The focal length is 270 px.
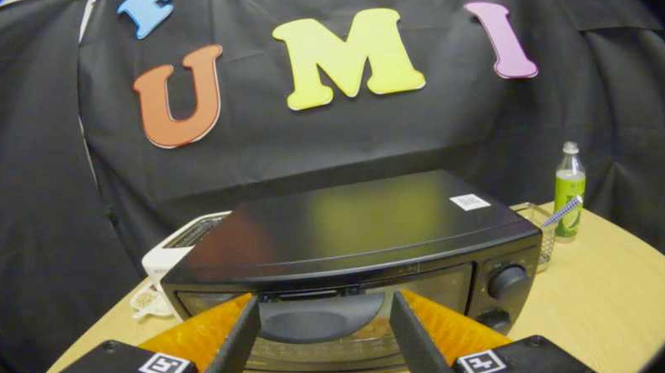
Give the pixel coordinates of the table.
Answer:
(617, 298)

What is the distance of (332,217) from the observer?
0.26 metres

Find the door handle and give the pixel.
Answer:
(317, 319)

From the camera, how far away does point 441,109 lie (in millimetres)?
615

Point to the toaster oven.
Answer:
(358, 256)

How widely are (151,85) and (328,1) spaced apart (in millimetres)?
599

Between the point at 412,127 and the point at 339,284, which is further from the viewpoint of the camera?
the point at 412,127

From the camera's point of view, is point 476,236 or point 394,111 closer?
point 476,236

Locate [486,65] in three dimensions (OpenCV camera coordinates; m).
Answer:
(0.414, -0.378, 0.583)

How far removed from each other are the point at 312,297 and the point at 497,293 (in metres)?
0.14

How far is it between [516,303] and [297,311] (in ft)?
0.59

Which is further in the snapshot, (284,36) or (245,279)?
(284,36)

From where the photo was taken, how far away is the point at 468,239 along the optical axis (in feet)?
0.56

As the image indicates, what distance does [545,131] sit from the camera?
601 millimetres

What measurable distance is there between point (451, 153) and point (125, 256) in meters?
1.06

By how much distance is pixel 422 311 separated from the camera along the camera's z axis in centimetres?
11.5

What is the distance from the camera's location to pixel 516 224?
171mm

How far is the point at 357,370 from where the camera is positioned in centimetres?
21.7

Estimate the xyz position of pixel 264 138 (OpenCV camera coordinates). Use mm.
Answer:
(-166, -138, 651)

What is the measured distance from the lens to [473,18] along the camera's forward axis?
1.869 ft
